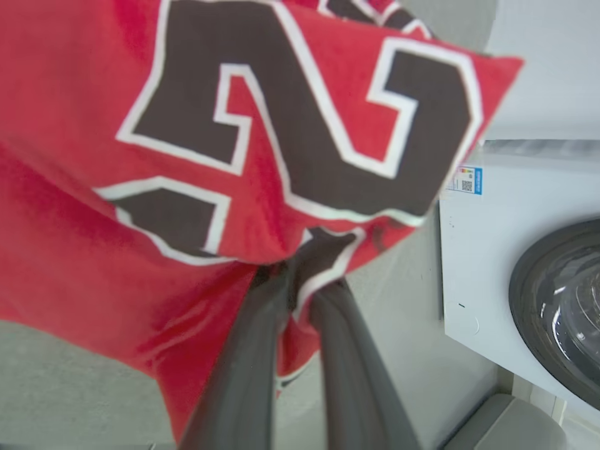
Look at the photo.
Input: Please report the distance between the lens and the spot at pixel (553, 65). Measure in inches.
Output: 21.5 in.
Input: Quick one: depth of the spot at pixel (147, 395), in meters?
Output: 0.171 m.
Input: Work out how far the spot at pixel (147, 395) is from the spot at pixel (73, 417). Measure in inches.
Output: 1.4 in.
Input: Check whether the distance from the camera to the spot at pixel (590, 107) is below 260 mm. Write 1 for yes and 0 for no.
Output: 0
